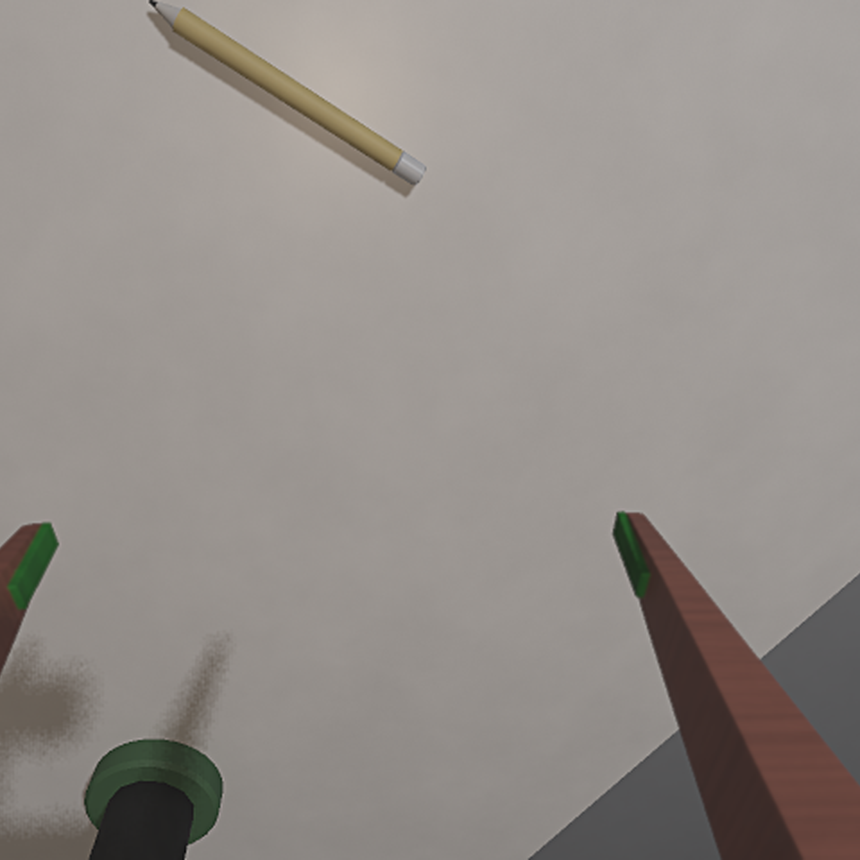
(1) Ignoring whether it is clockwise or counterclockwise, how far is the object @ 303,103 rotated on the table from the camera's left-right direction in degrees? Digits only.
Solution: 33
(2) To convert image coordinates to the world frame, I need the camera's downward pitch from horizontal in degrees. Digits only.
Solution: 64
